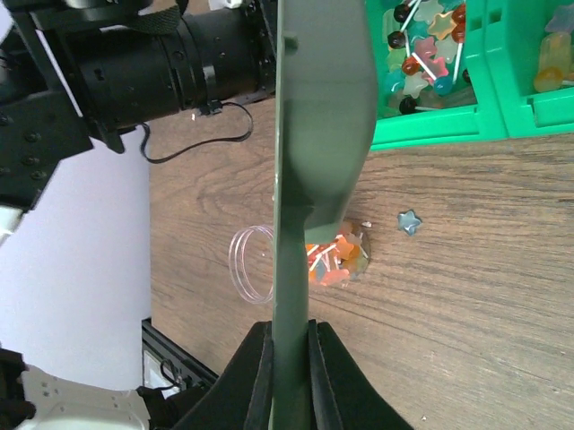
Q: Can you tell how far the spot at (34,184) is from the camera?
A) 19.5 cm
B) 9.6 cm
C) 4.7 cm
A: A
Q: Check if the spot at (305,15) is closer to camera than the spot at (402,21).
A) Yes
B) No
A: A
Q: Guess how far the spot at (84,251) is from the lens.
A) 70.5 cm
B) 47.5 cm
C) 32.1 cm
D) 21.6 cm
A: A
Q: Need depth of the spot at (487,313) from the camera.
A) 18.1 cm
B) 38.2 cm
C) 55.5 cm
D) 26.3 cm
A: D
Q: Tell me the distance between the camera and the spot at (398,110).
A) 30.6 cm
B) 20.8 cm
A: A
